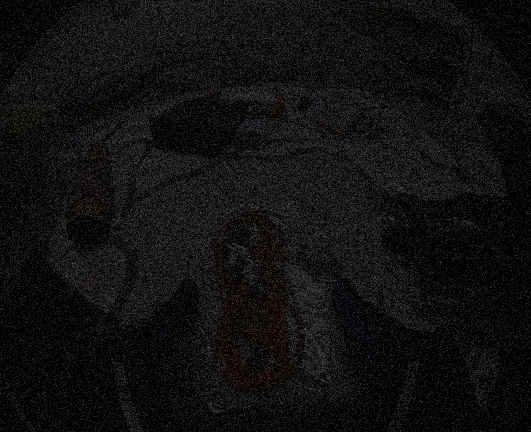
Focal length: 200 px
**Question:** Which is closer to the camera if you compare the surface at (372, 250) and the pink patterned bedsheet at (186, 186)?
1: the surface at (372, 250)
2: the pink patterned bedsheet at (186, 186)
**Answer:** 1: the surface at (372, 250)

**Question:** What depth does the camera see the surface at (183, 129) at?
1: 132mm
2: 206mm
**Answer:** 2: 206mm

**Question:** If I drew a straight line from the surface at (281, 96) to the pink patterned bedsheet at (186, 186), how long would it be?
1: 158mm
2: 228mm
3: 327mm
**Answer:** 2: 228mm

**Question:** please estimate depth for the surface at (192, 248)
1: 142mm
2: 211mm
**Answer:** 1: 142mm

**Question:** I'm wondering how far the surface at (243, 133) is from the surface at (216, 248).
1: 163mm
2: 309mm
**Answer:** 1: 163mm

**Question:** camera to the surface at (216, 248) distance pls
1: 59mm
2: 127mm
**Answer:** 2: 127mm

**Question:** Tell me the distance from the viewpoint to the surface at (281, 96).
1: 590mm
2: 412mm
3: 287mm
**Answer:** 3: 287mm

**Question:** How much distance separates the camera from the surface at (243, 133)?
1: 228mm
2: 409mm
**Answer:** 1: 228mm

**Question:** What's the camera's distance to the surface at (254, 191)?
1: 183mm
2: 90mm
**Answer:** 1: 183mm

